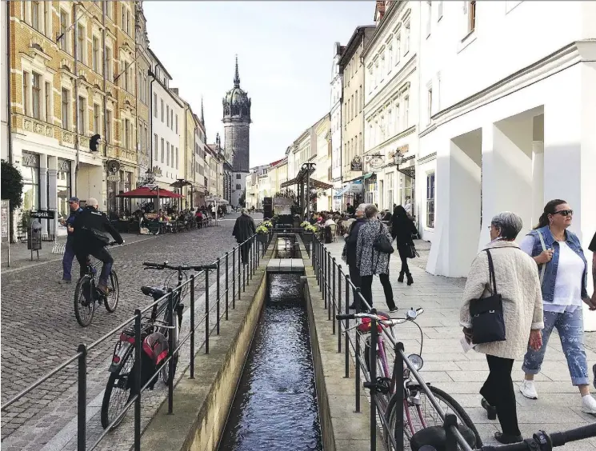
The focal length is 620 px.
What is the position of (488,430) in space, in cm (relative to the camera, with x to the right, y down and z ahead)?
(140, 151, 455)

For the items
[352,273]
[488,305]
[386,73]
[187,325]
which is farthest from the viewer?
[386,73]

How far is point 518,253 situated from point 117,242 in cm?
717

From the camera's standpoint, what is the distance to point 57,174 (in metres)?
27.0

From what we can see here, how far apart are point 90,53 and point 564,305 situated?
31.4 metres

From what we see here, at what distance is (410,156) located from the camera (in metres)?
27.3

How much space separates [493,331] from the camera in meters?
4.14

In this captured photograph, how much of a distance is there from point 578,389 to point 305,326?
709 centimetres

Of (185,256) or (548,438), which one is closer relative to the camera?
(548,438)

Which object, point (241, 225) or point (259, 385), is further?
point (241, 225)

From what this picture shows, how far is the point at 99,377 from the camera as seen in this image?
5.84m

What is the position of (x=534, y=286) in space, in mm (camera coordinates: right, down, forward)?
(1626, 422, 4266)

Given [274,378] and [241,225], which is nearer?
[274,378]

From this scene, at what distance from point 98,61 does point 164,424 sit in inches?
1270

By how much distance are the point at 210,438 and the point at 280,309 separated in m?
8.94

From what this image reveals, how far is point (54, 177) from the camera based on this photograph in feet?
86.7

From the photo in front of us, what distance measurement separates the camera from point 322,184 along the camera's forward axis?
3095 cm

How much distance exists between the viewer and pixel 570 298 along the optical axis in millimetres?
5020

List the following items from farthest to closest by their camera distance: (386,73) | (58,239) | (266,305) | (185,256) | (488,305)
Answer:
(386,73) > (58,239) > (185,256) > (266,305) > (488,305)

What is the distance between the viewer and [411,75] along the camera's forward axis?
27.1 meters

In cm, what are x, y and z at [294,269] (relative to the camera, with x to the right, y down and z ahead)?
(-10, 112, 1597)

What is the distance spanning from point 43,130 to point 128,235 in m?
7.62

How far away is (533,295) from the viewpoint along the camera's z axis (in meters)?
4.29
